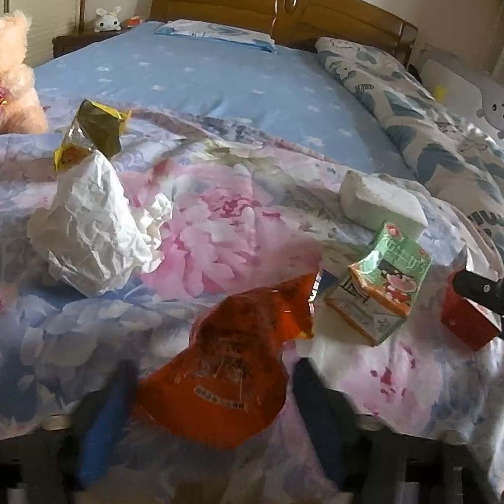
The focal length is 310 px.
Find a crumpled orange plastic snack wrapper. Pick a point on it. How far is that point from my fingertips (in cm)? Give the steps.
Where the fingertips would meet: at (211, 364), depth ~ 13.1 cm
Crumpled orange plastic snack wrapper: at (232, 371), depth ~ 11.0 cm
Ahead = object depth - fingertip depth = 11.0 - 13.1 = -2.1 cm
Right of the fingertips ~ 0.8 cm
Down from the fingertips ~ -0.3 cm
Total distance = sqrt(ahead**2 + right**2 + down**2) = sqrt((-2.1)**2 + 0.8**2 + (-0.3)**2) = 2.3 cm
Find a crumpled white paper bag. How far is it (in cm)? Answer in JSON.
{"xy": [87, 236], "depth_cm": 13.5}
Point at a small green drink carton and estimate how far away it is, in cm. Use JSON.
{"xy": [376, 291], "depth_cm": 15.6}
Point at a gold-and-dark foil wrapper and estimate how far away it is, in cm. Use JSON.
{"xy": [92, 132], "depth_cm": 20.7}
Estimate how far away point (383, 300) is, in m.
0.152
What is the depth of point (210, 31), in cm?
128.4
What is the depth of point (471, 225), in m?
0.300
